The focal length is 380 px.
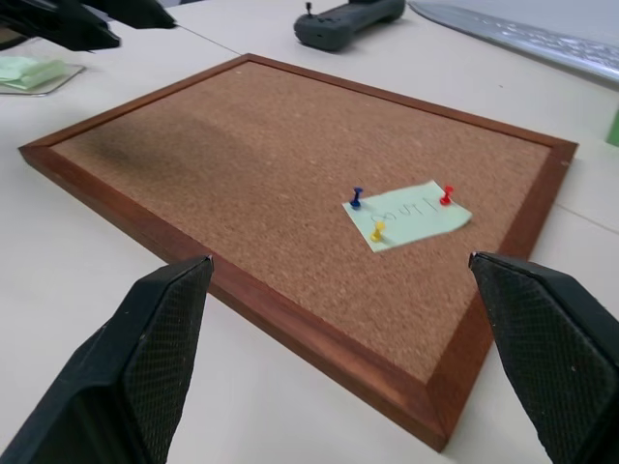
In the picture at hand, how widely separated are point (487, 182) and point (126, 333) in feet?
0.935

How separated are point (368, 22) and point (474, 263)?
1.820 feet

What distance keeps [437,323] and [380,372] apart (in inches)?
1.74

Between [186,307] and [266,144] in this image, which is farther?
[266,144]

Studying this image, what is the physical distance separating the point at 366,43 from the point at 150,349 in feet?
1.912

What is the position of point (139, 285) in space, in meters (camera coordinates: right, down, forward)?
(-0.034, 0.011, 0.077)

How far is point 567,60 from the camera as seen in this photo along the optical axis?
0.452m

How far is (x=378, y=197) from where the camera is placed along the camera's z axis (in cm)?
27.2

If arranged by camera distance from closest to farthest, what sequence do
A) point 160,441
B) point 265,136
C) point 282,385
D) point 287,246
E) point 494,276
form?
point 160,441 → point 494,276 → point 282,385 → point 287,246 → point 265,136

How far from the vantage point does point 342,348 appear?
18.5 cm

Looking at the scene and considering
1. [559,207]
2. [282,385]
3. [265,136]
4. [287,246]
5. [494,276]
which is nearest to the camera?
[494,276]

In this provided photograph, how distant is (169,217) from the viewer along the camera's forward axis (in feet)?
0.852

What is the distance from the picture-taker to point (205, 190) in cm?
28.1

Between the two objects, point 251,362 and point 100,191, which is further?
point 100,191

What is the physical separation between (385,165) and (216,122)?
6.58 inches

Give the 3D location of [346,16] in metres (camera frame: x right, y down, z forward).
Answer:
(0.059, -0.304, 0.528)

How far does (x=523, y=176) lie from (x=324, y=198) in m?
0.157

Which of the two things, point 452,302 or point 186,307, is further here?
point 452,302

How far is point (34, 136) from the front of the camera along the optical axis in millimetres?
365

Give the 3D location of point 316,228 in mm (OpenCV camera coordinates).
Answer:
(8, -3, 250)

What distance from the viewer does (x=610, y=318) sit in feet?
0.214

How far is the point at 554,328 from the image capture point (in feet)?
0.228

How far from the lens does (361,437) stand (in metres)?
0.165
